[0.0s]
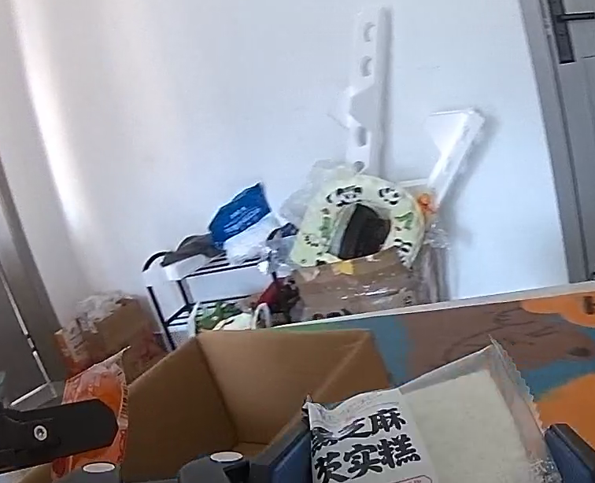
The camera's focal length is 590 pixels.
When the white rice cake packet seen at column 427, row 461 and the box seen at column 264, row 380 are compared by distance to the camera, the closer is the white rice cake packet.
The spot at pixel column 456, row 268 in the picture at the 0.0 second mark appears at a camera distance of 205.6 cm.
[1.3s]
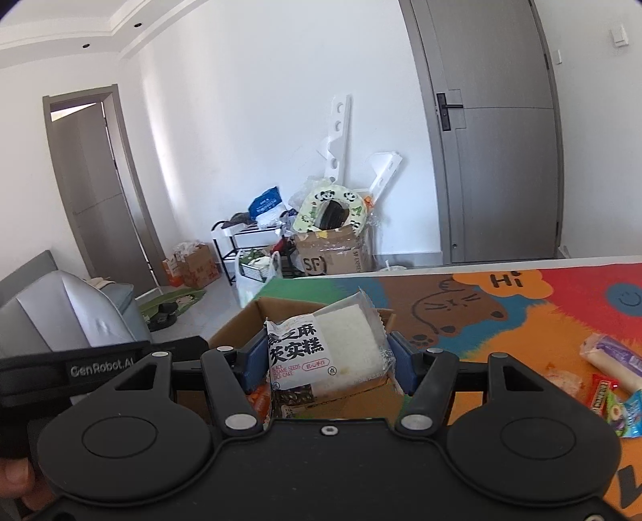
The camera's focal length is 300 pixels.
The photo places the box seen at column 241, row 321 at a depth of 29.0 cm.
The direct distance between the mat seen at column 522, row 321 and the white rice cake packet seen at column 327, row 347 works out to 32.5 cm.
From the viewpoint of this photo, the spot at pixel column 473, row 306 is 38.3 cm away.
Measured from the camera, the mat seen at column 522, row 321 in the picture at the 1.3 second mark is 32.7 cm away.
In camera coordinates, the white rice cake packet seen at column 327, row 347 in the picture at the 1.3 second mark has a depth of 12.3 cm.
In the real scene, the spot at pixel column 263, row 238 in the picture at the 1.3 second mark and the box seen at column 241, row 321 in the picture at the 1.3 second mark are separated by 188.8 cm, point to point.
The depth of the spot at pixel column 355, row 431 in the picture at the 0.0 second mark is 12.5 cm.
